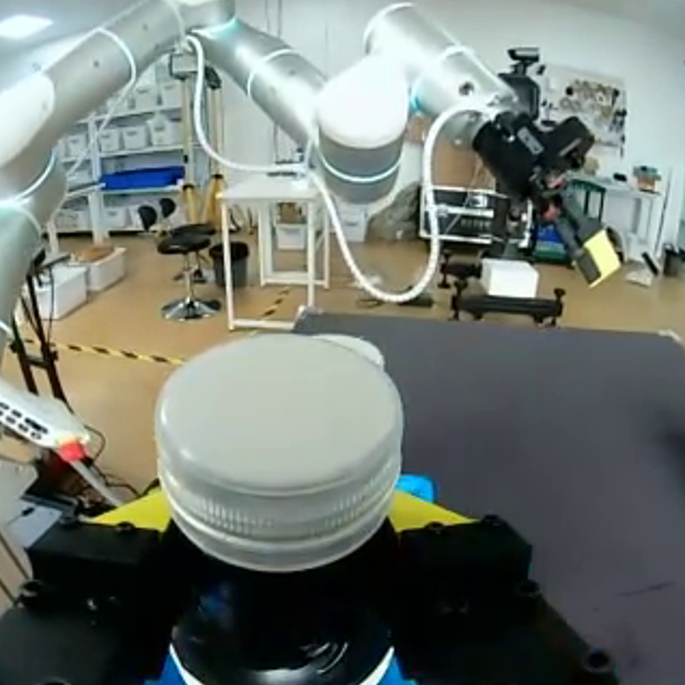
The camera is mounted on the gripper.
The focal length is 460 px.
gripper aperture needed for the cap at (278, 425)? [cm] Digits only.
4
